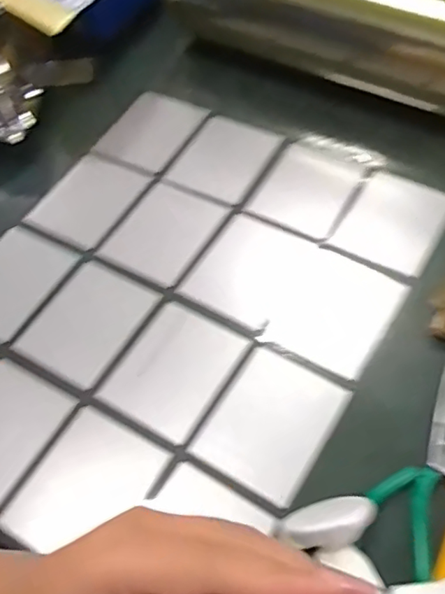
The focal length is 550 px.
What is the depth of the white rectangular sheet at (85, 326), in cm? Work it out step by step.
Edges: (122, 277), (47, 369)
Actual span ≈ 9.9 cm
Span in pixels = √((122 - 47)² + (369 - 277)²) = 119 px
Depth = focal length · actual span / span in pixels = 550 · 9.9 / 119 = 45.8 cm
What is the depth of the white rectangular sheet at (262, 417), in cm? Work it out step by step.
Edges: (308, 369), (240, 482)
Actual span ≈ 9.8 cm
Span in pixels = √((308 - 240)² + (482 - 369)²) = 132 px
Depth = focal length · actual span / span in pixels = 550 · 9.8 / 132 = 40.8 cm
